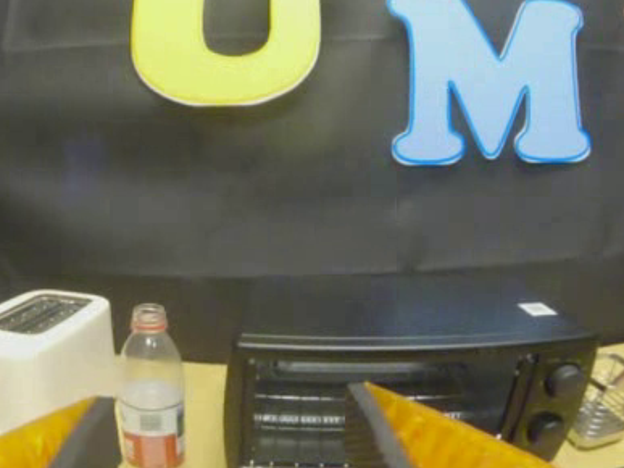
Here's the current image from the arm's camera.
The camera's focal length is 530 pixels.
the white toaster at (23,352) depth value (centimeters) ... 44.8
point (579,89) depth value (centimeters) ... 79.8
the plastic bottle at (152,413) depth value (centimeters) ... 45.8
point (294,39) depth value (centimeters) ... 75.9
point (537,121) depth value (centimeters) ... 79.9
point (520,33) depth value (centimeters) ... 77.8
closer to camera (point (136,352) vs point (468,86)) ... point (136,352)
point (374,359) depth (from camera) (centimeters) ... 45.3
